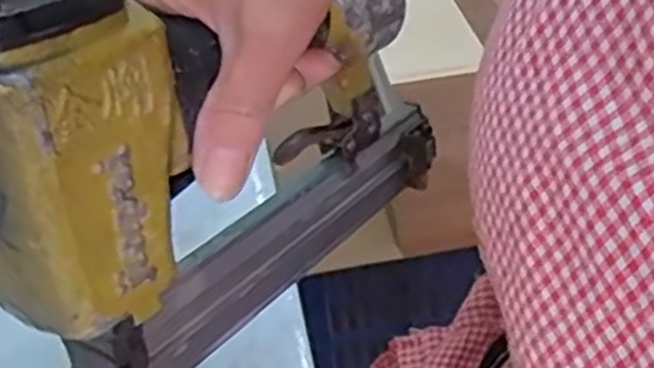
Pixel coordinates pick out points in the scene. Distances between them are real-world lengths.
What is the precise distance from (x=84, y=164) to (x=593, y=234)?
0.436 feet

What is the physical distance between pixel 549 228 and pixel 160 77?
120mm

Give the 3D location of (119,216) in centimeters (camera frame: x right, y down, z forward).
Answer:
(-5.9, 0.9, 23.4)

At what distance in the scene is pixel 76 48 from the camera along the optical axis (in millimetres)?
211

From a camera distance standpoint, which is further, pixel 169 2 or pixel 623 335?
pixel 169 2

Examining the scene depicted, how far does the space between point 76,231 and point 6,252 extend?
0.075ft

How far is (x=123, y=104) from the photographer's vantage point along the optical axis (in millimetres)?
225

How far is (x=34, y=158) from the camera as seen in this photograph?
207mm

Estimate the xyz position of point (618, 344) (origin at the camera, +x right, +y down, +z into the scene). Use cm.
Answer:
(5.7, 3.1, 15.6)

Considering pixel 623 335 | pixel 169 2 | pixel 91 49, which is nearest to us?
pixel 623 335

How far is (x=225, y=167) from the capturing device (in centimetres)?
26.9

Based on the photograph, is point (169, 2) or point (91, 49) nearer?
point (91, 49)

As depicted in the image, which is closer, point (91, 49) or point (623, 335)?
point (623, 335)

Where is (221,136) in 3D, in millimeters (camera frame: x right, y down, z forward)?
(-34, -16, 267)

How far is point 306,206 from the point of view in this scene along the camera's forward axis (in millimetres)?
347

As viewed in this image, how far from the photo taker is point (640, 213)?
145mm

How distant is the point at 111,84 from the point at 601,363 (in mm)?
142

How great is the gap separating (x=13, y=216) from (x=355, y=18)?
0.157 m

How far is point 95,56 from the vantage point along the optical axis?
21.3cm

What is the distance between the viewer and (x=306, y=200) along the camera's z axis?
13.67 inches

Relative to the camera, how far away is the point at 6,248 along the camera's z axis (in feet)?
0.751

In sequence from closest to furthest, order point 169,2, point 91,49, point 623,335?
point 623,335, point 91,49, point 169,2

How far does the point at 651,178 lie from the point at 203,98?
16.2 cm
